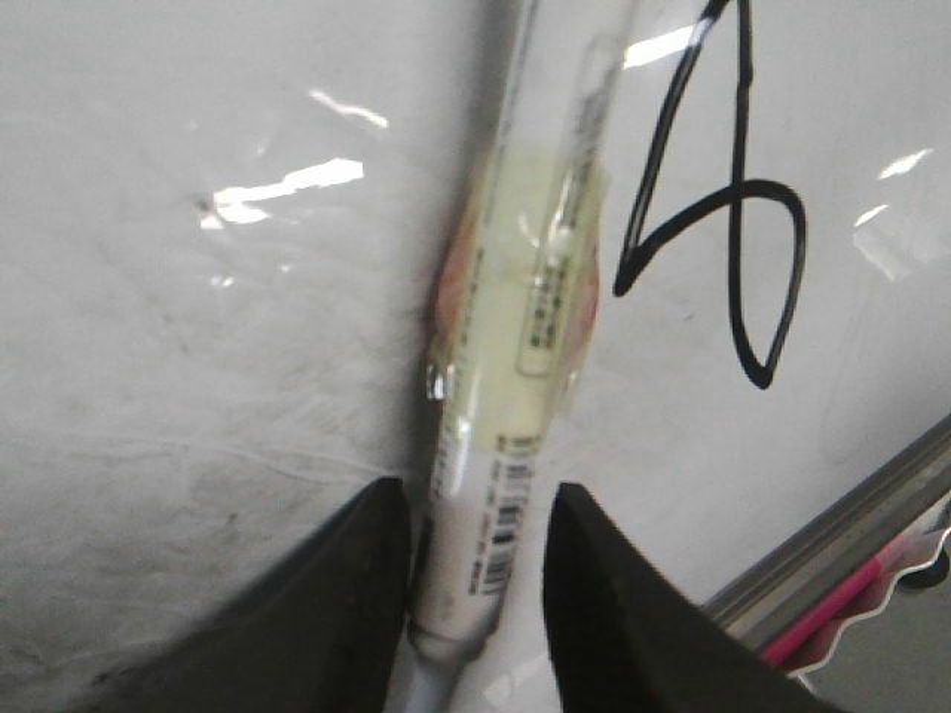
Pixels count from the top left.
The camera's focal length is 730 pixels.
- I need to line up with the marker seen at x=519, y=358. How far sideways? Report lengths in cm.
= right by 0.6
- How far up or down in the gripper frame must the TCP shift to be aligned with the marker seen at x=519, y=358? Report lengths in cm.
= up by 3.1
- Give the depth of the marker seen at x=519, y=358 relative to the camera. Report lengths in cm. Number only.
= 10.3
